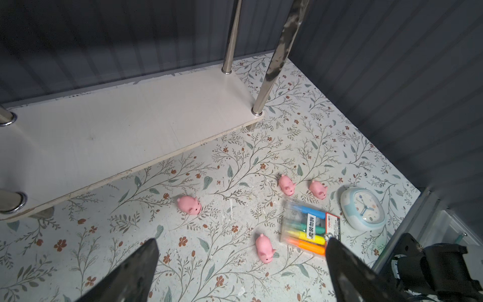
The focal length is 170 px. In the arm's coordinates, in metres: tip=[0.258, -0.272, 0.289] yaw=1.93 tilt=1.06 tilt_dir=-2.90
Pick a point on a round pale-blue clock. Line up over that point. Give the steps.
Round pale-blue clock: at (363, 210)
Spot straight below the gripper: (210, 265)
Offset right in the image ~ 0.357 m
Offset up in the image ~ 0.102 m
Image right, in the arm's axes = (cos(yaw), sin(yaw)) = (cos(1.93), sin(1.93)) = (-0.352, 0.936)
Image up, in the arm's axes = (-sin(yaw), cos(yaw)) = (-0.936, -0.352)
Move = offset right * image right + offset up * image up = 0.357 * (-0.352, 0.936) + 0.102 * (-0.936, -0.352) = (-0.221, 0.298) m
Target = tip + move = (0.258, -0.272) + (-0.221, 0.298) = (0.037, 0.026) m
Length of the move = sqrt((-0.221)**2 + 0.298**2) = 0.371 m
Already lined up (within 0.02 m)? 0.371 >= 0.02, so no
